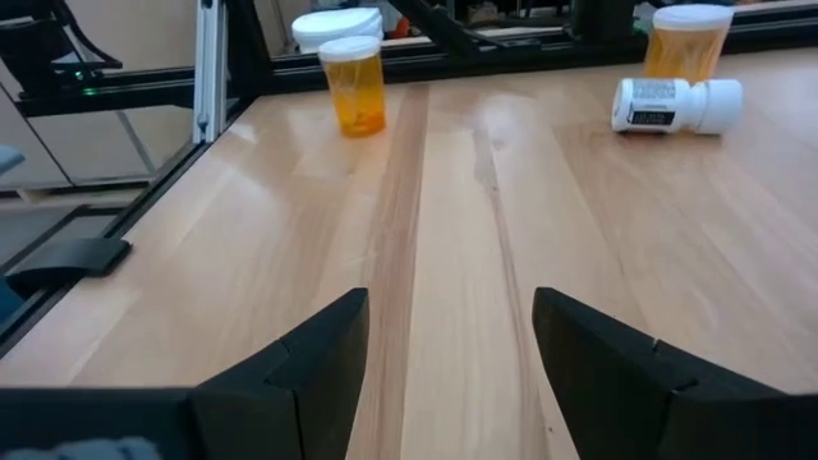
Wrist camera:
Input: From the camera's view, does the white cap at (353, 49) add to the count of things on the gripper's left side?
[A] yes [B] no
Output: A
Input: To approach the white cap at (353, 49) from the side away from the white bottle at (660, 106), do I come in from the left or right, in the camera view?
[A] left [B] right
Output: A
Input: Which side of the image, left or right, is farther from the white bottle at (660, 106)?
[A] left [B] right
Output: A
